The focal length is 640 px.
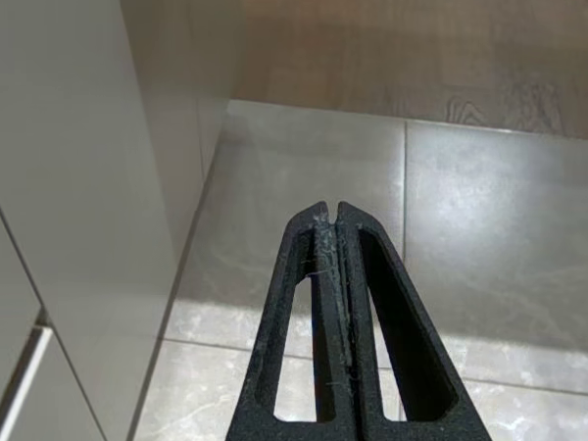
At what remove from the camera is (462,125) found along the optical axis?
1438 millimetres

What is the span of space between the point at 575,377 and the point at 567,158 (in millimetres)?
544

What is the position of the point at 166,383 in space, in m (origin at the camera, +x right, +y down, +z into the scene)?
(-0.195, 0.249, 0.959)

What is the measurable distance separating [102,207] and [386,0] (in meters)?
1.43

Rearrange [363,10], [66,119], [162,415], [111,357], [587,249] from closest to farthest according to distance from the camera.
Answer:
[66,119] < [111,357] < [162,415] < [587,249] < [363,10]

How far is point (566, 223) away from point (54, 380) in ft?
3.37

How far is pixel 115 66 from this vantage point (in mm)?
590

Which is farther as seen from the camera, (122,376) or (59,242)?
(122,376)

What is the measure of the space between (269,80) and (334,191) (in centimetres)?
40.3

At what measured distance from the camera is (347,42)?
1662mm

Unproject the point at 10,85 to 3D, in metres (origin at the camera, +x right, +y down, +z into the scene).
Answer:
(-0.179, -0.085, 0.404)

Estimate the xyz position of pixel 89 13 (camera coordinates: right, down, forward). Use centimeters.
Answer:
(-16.4, -16.6, 51.9)

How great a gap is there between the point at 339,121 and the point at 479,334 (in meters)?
0.59

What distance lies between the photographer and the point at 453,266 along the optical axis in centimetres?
115.4

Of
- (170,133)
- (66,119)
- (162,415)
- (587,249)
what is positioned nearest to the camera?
(66,119)

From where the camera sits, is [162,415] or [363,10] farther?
[363,10]

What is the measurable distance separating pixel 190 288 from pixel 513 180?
0.69m

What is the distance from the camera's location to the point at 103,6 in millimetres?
546

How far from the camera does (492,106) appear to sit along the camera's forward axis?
1.50 m

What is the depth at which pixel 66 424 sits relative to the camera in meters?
0.56

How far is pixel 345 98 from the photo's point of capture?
1.49 m

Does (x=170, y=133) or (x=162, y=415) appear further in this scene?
(x=162, y=415)

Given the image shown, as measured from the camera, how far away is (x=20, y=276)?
17.48 inches
